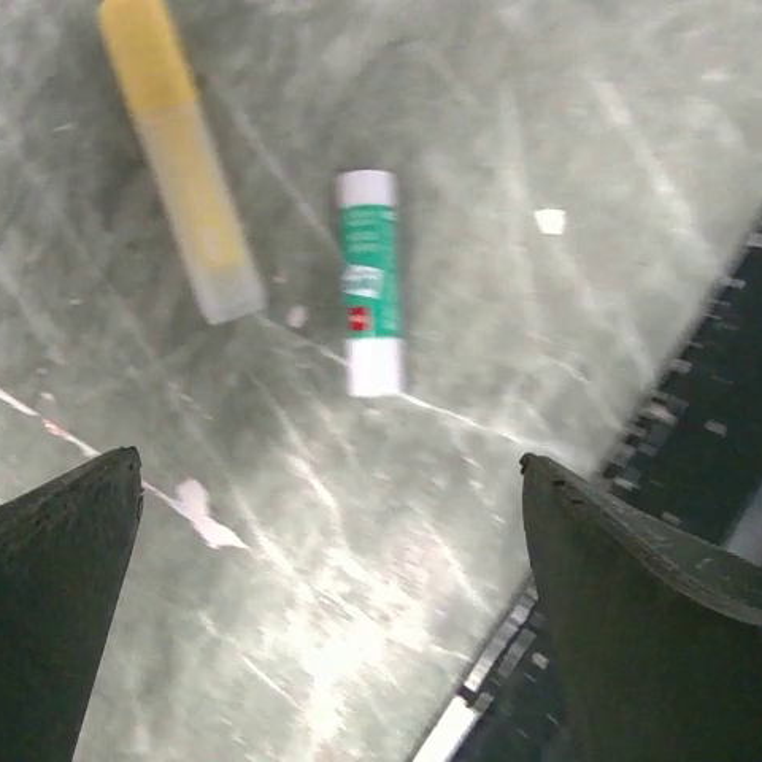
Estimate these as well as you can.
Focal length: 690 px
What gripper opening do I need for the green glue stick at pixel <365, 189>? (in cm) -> 2
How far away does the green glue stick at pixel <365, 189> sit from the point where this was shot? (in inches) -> 10
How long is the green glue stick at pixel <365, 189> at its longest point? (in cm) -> 8
